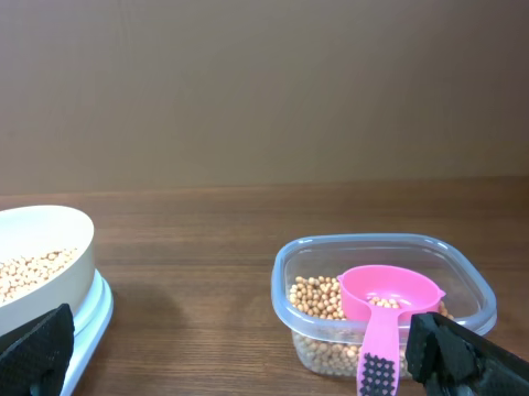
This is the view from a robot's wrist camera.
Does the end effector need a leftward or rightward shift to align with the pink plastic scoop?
Right
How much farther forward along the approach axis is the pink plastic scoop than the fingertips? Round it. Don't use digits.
Eighteen centimetres
